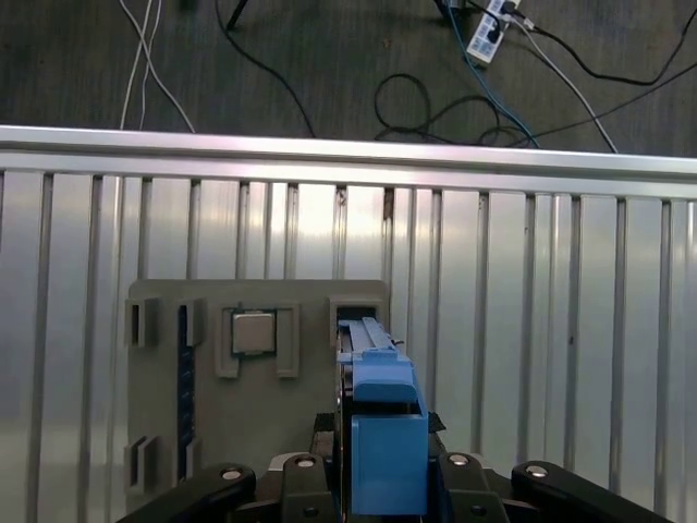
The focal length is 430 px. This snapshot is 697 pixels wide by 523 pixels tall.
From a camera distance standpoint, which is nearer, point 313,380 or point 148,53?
point 313,380

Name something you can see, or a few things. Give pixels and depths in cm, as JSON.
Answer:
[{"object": "small square processor chip", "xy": [253, 330], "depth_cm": 33.4}, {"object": "disk", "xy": [383, 430], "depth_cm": 11.9}, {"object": "grey fixture", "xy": [306, 414], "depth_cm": 34.3}]

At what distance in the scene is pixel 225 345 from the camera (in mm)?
336

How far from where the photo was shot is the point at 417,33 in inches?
47.75

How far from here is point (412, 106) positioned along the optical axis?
121.1 centimetres

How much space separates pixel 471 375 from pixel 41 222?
37.6 centimetres

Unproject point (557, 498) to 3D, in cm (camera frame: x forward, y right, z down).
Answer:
(10.1, 5.0, 5.5)

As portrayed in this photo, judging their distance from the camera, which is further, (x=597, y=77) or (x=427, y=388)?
(x=597, y=77)

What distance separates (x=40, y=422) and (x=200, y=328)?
0.16 metres

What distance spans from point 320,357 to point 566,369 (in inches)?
8.21

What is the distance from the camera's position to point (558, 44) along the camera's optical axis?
1242 millimetres

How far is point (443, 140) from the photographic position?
3.987 feet

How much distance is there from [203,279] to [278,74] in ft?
3.34

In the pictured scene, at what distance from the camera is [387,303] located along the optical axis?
0.35m

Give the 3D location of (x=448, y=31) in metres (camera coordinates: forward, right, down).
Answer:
(1.216, 0.290, -0.667)

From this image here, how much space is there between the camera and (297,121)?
3.937 ft

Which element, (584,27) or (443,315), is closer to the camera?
(443,315)

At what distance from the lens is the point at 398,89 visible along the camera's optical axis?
1210mm
